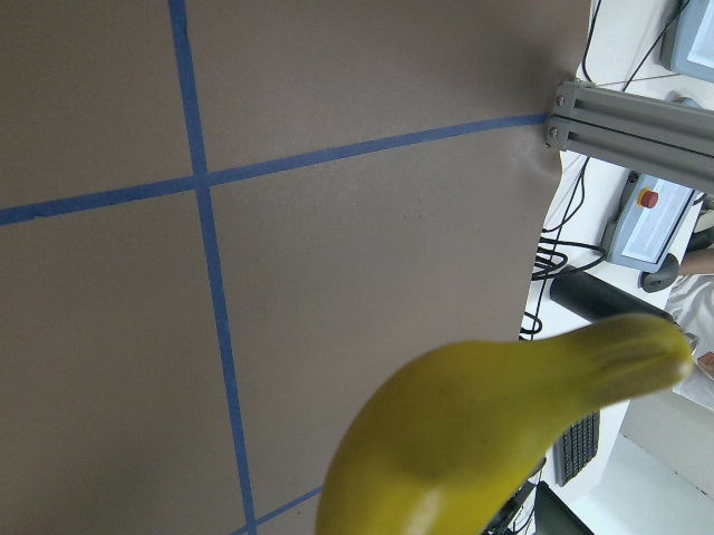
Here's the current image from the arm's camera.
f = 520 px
Estimate the distance between the camera and the point at 227,167.
The distance from the camera to the point at 227,167 is 14.6 in.

Which is nearer to us in this shot, the point at 21,479 or the point at 558,346?
Between the point at 21,479 and the point at 558,346, the lens is nearest to the point at 558,346.

Give the depth of the point at 336,30 relative to the camera.
In camera coordinates, the point at 336,30 has a depth of 14.6 in.

The point at 258,300 — depth?
From the viewpoint of this photo, the point at 258,300 is 17.2 in away.

Could you tell me how far apart the point at 258,300 and the point at 336,30 really are?
The distance separating the point at 258,300 and the point at 336,30 is roughly 8.6 in.

